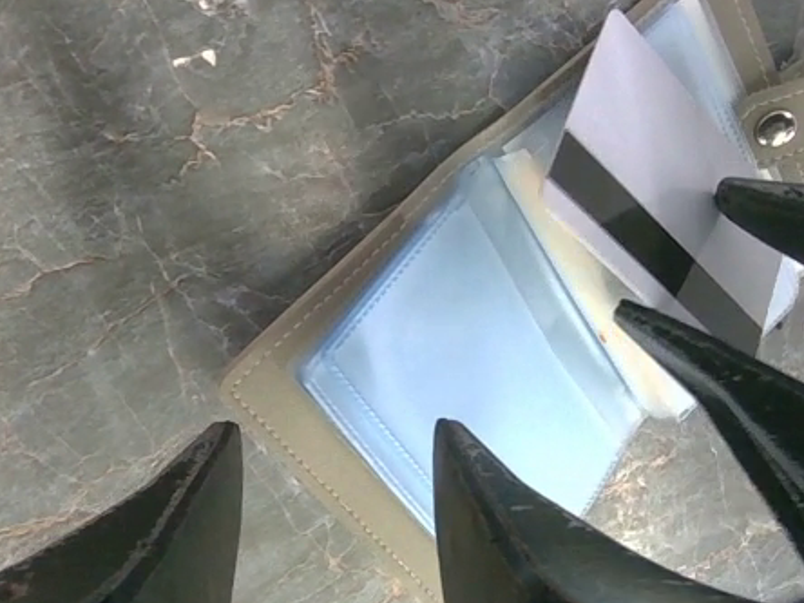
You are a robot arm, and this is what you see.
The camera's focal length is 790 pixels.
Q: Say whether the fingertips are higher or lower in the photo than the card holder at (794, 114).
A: Lower
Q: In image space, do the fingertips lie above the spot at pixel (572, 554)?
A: Yes
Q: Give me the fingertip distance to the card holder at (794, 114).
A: Approx. 14.7 cm
